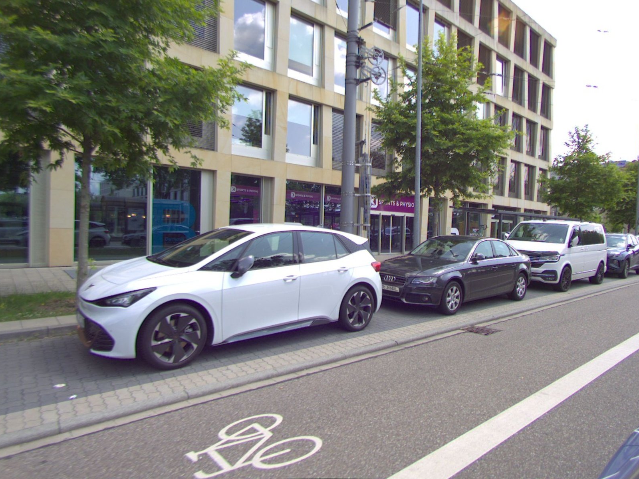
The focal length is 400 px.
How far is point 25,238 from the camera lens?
12.3 metres

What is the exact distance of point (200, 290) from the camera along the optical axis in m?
4.44

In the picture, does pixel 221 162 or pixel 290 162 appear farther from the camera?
pixel 290 162

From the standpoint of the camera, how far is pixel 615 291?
1096cm

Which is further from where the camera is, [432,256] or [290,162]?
[290,162]

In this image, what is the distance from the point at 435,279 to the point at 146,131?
5938 millimetres

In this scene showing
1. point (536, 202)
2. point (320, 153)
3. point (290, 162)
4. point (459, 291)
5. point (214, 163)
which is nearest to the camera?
point (459, 291)

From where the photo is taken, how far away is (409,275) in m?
7.37

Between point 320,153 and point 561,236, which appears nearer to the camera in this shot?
point 561,236

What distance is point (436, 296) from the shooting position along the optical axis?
7.04 m

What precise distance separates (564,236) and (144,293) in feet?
36.4

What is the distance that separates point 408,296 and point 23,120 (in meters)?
7.69

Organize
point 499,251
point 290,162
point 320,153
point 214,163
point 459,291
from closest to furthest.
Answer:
point 459,291 → point 499,251 → point 214,163 → point 290,162 → point 320,153

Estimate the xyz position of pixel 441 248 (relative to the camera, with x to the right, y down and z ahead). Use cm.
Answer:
(298, 22, 960)

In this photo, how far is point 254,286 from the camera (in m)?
4.86

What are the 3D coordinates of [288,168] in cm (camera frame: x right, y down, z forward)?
(-139, -307, 1785)

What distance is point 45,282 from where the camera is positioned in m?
9.95

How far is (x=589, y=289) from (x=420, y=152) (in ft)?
19.5

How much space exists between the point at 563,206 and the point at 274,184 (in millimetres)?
17920

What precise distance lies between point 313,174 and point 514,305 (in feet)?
39.6

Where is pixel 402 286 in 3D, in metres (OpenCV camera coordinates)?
(1.50, 0.82, 7.14)

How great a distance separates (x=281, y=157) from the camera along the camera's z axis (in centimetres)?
1774

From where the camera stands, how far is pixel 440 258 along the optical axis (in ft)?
26.2
